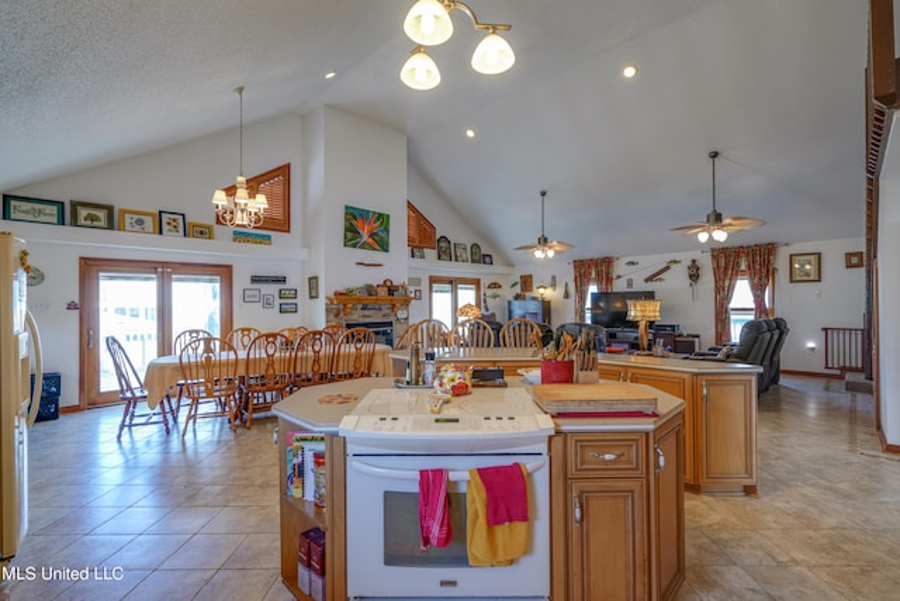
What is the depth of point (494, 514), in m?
1.493
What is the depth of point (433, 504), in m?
1.483
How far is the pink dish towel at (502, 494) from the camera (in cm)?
150.2
